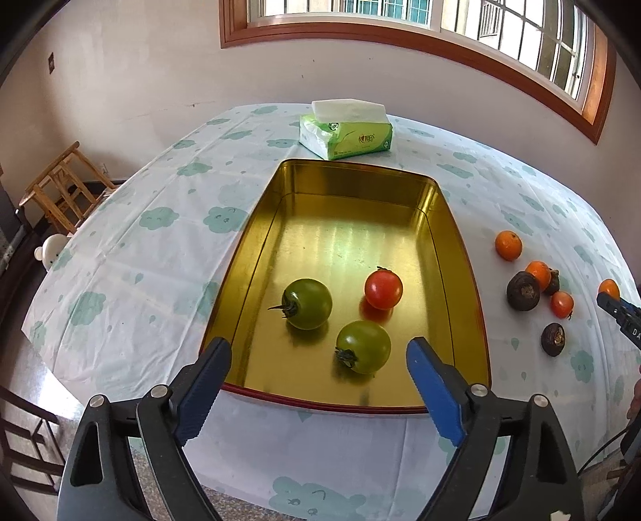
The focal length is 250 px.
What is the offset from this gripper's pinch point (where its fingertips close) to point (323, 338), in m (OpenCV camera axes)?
(0.004, 0.015, 0.053)

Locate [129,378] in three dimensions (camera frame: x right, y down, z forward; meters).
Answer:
(-0.159, 0.089, 0.148)

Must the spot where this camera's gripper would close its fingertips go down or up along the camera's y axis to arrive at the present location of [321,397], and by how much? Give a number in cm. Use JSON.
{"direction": "down", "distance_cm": 5.2}

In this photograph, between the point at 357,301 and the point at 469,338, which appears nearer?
the point at 469,338

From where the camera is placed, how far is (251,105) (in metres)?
0.570

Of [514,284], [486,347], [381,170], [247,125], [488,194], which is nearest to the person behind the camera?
[486,347]

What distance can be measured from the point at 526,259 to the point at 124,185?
0.655 metres

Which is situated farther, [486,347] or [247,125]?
[247,125]

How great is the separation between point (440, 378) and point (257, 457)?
13.0 cm

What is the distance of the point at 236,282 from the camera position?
0.571 feet

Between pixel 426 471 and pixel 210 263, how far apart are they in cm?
25.5

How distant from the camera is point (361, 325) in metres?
0.156

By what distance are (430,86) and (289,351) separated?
87.4 centimetres

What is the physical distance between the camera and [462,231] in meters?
0.265

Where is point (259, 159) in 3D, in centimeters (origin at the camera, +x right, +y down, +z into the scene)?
(-9.3, -17.9, 35.4)

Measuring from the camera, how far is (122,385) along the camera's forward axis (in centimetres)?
14.2

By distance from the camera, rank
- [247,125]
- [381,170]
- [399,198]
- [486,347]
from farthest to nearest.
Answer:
[247,125], [399,198], [381,170], [486,347]

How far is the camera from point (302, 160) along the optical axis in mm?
252

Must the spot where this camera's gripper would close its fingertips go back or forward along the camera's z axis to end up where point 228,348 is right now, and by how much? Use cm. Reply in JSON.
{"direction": "back", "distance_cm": 2.5}

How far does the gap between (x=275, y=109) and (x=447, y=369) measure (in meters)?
0.670

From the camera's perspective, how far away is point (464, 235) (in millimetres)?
261

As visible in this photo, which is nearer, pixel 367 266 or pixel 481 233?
pixel 367 266

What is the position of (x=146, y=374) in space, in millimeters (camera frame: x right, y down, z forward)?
(-140, 83, 153)

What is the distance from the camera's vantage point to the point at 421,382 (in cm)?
8.8

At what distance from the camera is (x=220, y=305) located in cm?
14.7

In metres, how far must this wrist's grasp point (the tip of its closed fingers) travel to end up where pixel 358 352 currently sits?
0.033
